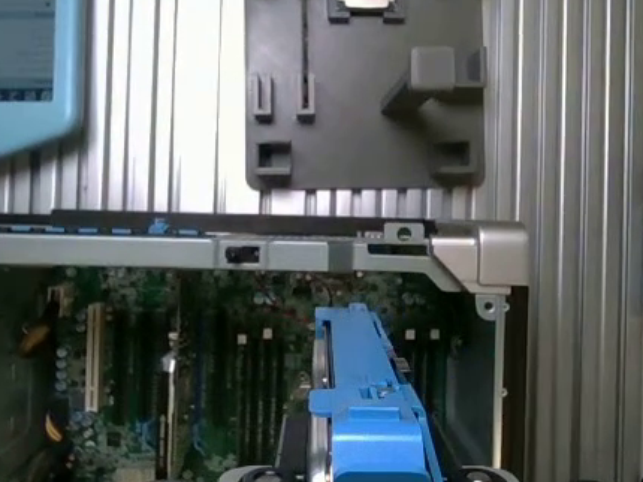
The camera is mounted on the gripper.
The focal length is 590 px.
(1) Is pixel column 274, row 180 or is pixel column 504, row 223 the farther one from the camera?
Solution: Pixel column 274, row 180.
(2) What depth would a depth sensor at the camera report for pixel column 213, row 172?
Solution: 0.505 metres.
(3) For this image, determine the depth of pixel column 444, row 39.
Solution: 0.506 metres.
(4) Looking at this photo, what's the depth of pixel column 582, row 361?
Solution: 0.527 metres.
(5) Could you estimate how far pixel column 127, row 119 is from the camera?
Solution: 0.501 metres.
